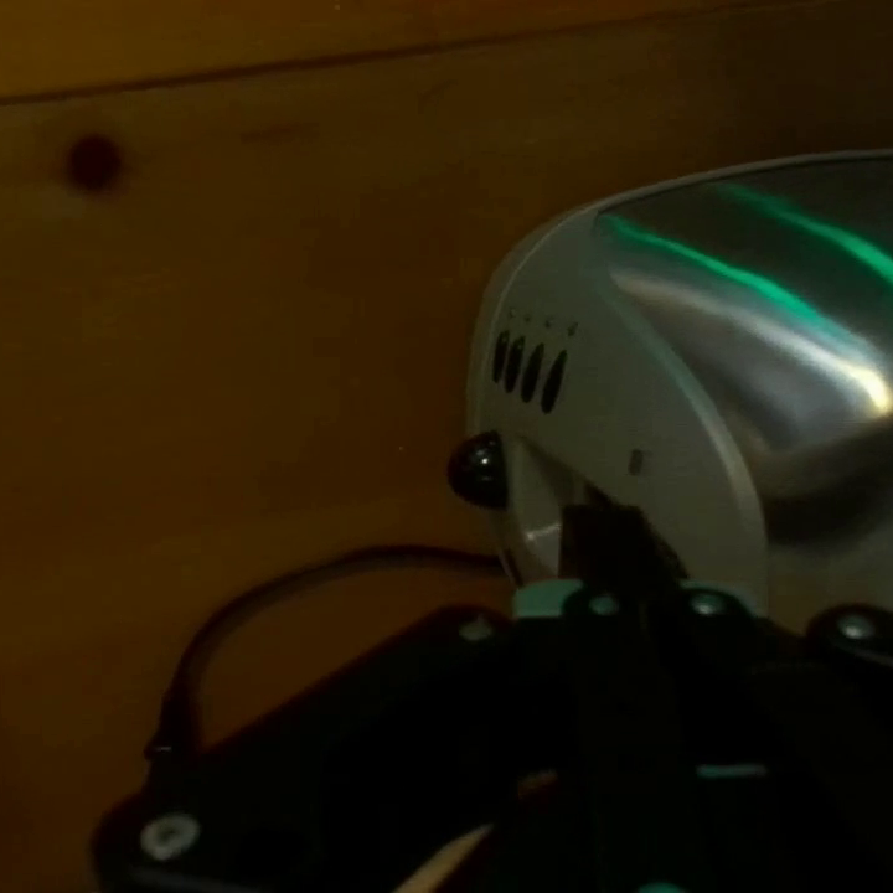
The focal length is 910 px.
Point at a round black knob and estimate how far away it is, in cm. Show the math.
Location: (479, 470)
Edges: (477, 434), (477, 505)
Size in the image = 505 - 434 = 71 px
True size ≈ 2.2 cm
Distance from the camera = focal length · true size / size in the image = 910 · 2.2 / 71 = 28.2 cm
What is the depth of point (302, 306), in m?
0.329
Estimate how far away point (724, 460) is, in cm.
18.6
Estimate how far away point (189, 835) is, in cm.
8.6
